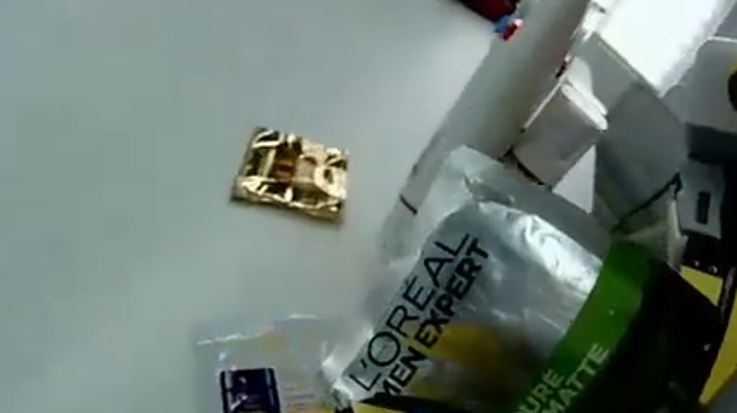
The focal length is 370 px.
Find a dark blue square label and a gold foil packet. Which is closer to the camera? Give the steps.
Dark blue square label: pixel (251, 400), depth ≈ 13.5 cm
Gold foil packet: pixel (289, 171), depth ≈ 20.8 cm
Compare the depths: 13.5 < 20.8
Closer: dark blue square label
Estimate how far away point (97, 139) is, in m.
0.18
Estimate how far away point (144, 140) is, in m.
0.19
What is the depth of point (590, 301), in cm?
8.9
